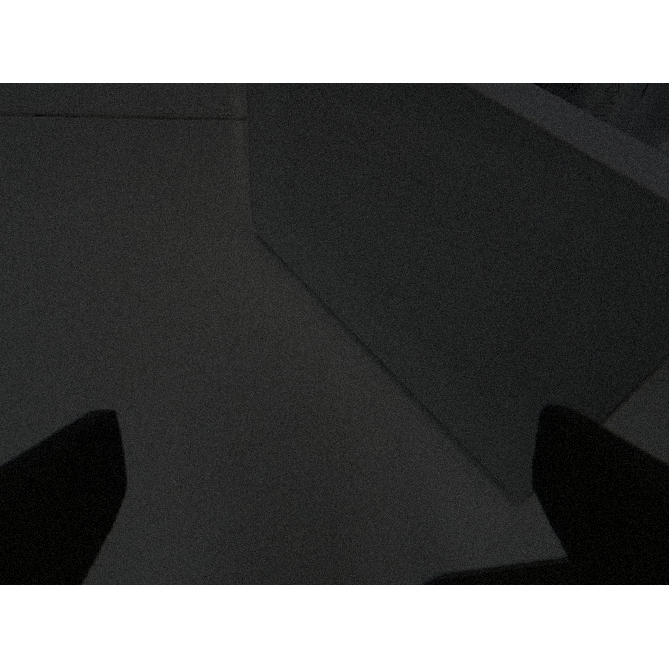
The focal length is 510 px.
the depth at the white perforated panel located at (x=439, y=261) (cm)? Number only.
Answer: 31.9
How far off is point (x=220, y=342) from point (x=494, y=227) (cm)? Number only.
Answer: 25.8
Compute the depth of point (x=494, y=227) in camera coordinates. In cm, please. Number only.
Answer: 27.5
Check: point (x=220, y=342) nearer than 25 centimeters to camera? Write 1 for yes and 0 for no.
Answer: 0
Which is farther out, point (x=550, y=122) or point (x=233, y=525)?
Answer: point (x=233, y=525)
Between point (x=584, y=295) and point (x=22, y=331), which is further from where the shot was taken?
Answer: point (x=22, y=331)
